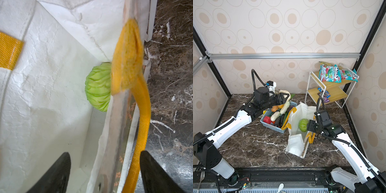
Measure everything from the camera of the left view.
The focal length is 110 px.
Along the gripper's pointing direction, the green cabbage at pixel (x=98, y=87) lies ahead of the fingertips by 12.5cm.
